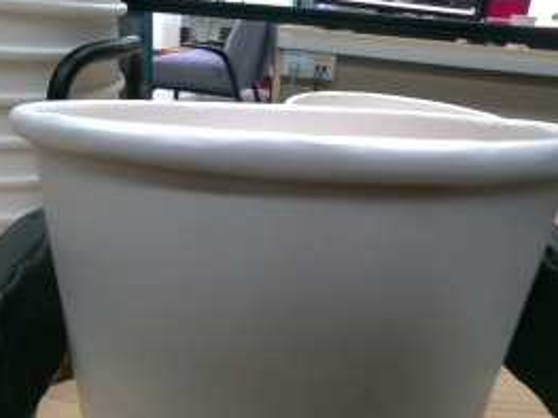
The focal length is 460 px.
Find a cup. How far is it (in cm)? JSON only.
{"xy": [298, 295], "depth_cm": 5.1}
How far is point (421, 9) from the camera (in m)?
1.679
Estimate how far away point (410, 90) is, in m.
1.458
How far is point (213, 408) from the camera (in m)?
0.060
